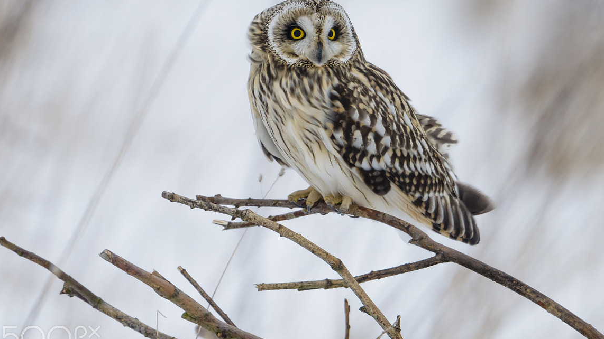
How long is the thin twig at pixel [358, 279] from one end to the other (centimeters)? 21.1
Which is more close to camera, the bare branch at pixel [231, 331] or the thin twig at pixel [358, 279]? bare branch
